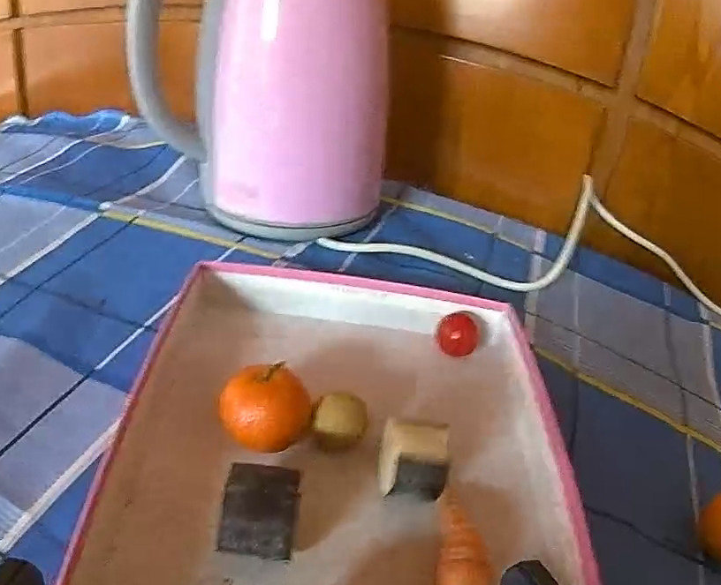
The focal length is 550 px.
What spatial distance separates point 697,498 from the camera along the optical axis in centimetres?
26.6

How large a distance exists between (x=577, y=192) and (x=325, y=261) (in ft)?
0.931

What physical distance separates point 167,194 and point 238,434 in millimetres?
311

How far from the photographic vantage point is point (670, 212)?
1.571 ft

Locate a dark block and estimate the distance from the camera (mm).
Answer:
[260, 511], 169 mm

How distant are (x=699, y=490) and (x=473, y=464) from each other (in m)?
0.165

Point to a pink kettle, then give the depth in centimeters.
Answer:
[292,78], 34.7 centimeters

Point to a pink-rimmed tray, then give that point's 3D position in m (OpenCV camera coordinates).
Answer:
[95,520], at (-0.092, 0.078, 0.161)

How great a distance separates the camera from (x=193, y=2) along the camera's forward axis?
54.0 cm

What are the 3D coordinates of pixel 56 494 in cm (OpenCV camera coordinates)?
(-12.7, 8.2, 19.0)

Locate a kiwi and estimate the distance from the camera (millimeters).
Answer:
[339, 421], 229 millimeters

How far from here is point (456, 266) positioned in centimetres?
40.7

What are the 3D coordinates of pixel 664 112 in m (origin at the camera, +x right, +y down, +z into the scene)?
(0.293, -0.184, 0.444)

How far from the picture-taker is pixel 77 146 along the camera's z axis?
0.562 m

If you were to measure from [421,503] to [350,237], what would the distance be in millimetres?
246

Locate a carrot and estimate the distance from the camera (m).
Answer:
(461,565), 0.178 m

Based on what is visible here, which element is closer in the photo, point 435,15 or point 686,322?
point 686,322

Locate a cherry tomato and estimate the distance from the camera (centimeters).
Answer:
(459, 336), 30.7 centimeters

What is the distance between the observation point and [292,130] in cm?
36.5

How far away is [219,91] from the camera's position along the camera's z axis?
0.358 metres

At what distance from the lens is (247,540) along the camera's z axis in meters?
0.166

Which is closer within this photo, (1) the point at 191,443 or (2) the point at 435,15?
(1) the point at 191,443

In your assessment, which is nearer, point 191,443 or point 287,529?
point 287,529
